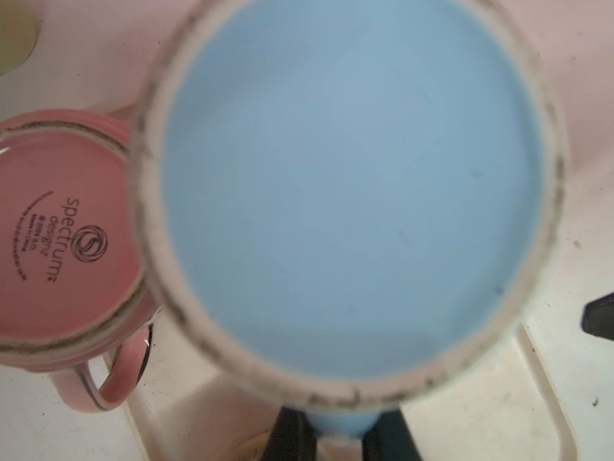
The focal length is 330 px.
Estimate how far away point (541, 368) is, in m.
0.26
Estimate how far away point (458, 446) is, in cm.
24.5
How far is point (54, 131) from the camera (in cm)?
11.5
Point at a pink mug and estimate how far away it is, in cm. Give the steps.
Pixel: (27, 269)
Opposite edges: (6, 120), (48, 372)
Size in pixels = sqrt((48 - 6)**2 + (372 - 120)**2) = 255 px
Physical size ~ 8.2 cm
Depth = focal length * physical size / size in pixels = 330 * 8.2 / 255 = 10.6 cm
